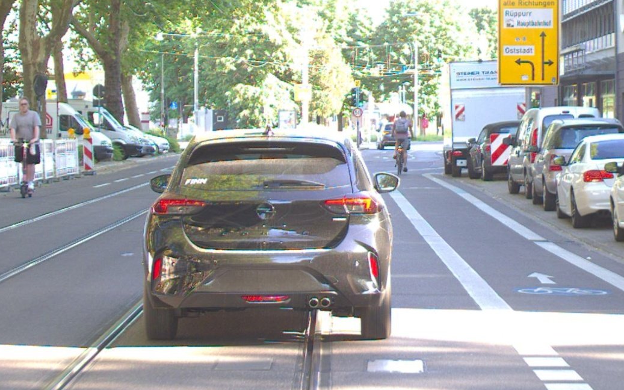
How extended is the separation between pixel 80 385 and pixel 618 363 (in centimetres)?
337

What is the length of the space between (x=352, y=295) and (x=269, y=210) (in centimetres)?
76

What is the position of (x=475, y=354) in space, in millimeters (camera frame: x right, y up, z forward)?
(1054, -1019, 13260)

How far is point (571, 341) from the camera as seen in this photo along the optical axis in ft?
46.3

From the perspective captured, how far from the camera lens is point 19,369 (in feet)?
40.8

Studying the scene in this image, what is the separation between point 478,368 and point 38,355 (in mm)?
2819

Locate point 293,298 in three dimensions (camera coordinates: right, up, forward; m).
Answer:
(-0.12, -0.66, 13.13)

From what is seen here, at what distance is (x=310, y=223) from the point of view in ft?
43.5

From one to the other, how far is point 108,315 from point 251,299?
3012 mm

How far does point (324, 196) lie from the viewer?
13.3 meters

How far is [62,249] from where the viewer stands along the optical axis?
24.0 metres

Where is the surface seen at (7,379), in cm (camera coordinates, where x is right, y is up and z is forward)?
(-176, -106, 1201)

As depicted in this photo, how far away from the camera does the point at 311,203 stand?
1336 centimetres

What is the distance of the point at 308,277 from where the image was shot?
13.2 meters

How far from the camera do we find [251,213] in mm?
13303

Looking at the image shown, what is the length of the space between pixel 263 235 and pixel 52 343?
5.75 feet

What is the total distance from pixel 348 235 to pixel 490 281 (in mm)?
6331

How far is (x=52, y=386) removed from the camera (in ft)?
38.7
